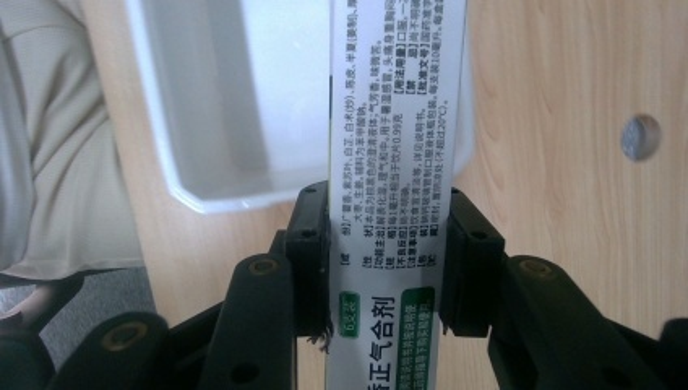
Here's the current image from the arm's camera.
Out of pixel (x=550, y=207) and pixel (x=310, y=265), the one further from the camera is pixel (x=550, y=207).
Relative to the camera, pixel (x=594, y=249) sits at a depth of 38.4 cm.
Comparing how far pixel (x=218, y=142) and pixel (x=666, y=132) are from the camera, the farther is pixel (x=666, y=132).
